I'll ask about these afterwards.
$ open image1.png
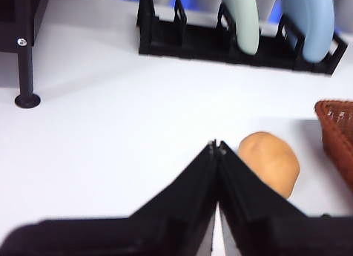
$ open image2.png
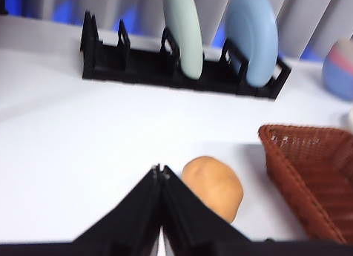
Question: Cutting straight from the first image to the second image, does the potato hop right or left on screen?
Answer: left

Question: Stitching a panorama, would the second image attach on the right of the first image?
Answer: yes

